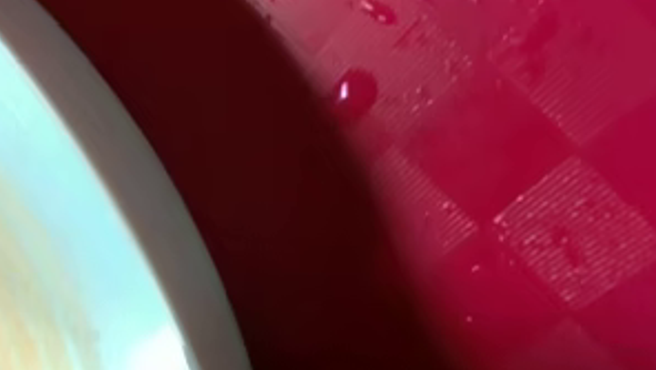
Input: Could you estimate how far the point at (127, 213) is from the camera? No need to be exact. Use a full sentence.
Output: From the lens, the point at (127, 213) is about 8 centimetres away.
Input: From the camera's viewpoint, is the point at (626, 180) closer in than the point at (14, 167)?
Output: Yes.
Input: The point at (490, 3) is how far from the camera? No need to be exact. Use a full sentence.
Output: In camera coordinates, the point at (490, 3) has a depth of 7 centimetres.
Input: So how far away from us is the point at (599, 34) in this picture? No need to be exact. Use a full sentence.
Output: Relative to the camera, the point at (599, 34) sits at a depth of 7 centimetres.
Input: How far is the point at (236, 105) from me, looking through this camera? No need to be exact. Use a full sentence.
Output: The camera sees the point at (236, 105) at a depth of 9 centimetres.
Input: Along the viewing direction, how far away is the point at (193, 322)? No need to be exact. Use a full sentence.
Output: In this image, the depth of the point at (193, 322) is roughly 8 centimetres.
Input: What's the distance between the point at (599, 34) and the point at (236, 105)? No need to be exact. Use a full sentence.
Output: The straight-line distance between the point at (599, 34) and the point at (236, 105) is 4 centimetres.
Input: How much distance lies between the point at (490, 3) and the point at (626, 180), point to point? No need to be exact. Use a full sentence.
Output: The actual distance between the point at (490, 3) and the point at (626, 180) is close to 2 centimetres.
